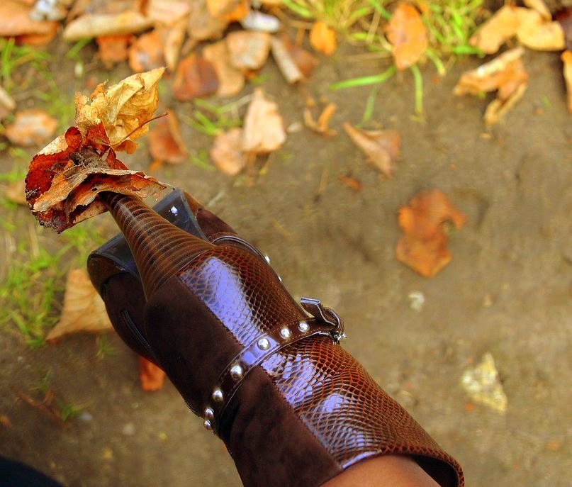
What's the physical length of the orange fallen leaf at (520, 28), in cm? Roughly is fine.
7 cm.
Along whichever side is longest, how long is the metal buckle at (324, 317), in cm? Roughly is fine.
4 cm.
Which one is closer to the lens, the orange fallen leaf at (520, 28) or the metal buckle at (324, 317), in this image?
The metal buckle.
